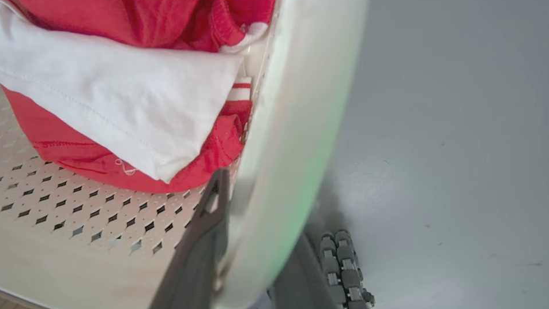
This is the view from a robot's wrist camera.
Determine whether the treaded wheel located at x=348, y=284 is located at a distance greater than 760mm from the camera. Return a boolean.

False

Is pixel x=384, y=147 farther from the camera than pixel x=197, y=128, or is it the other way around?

Pixel x=384, y=147

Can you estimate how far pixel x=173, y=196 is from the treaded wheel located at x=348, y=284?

247mm

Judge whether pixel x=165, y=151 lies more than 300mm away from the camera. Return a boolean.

False

